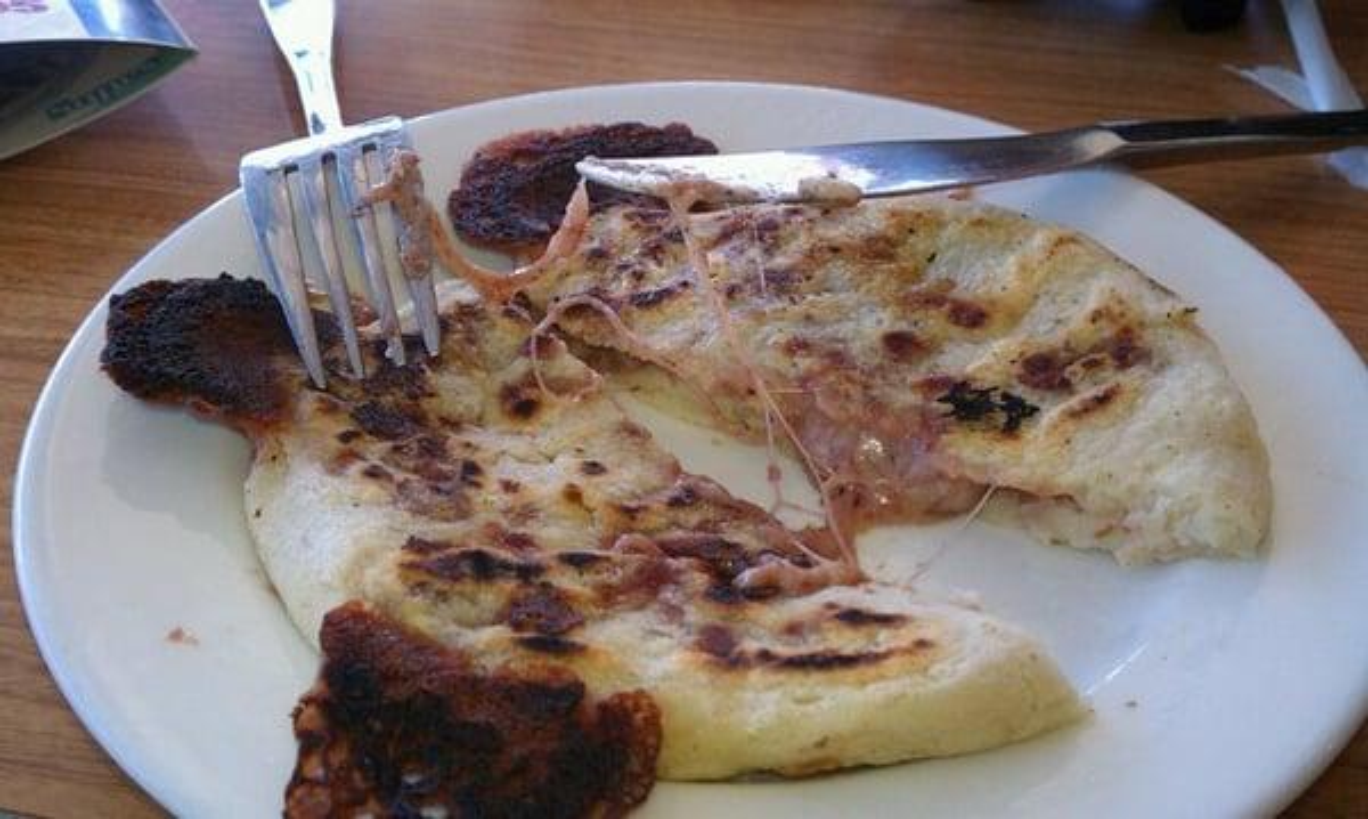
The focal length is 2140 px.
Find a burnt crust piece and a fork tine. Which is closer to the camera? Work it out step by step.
Burnt crust piece: at (548, 179), depth ~ 40.9 cm
Fork tine: at (329, 254), depth ~ 36.0 cm
Depths: 36.0 < 40.9
Answer: fork tine
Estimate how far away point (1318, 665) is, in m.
0.314
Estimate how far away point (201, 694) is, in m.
0.311
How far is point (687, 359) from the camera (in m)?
0.375
